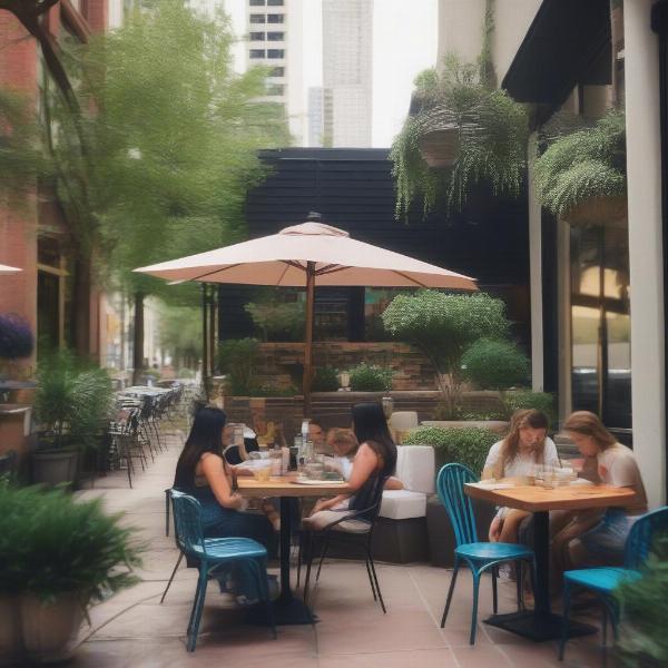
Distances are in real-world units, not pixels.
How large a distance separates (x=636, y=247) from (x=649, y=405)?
107 centimetres

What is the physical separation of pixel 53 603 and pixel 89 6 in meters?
18.4

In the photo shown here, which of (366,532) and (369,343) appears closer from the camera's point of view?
(366,532)

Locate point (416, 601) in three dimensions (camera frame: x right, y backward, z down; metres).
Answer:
(0.54, -5.98, 1.76)

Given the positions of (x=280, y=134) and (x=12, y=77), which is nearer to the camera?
(x=12, y=77)

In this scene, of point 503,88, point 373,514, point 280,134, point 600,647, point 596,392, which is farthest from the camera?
point 280,134

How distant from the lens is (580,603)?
5.73 metres

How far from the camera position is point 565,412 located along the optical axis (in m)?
10.9

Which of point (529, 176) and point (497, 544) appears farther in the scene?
point (529, 176)

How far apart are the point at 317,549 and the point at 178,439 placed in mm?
11443

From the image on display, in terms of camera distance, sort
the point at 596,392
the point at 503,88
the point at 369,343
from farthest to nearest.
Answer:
the point at 369,343 > the point at 503,88 > the point at 596,392

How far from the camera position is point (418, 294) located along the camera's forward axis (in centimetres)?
1118

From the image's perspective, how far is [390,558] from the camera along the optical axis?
7113 mm

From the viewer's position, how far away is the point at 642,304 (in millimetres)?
6066

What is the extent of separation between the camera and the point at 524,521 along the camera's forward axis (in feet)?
20.0

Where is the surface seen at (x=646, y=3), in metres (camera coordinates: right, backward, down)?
(2.07, -6.06, -2.19)

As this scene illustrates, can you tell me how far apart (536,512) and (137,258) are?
37.3ft

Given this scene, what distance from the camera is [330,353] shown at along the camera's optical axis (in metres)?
13.3

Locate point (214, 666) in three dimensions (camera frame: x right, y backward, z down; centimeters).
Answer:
(-61, -468, 170)

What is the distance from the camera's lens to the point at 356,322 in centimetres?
1416

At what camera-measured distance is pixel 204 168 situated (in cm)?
1434

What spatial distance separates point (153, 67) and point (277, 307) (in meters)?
3.88

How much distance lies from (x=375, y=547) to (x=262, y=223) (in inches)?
323
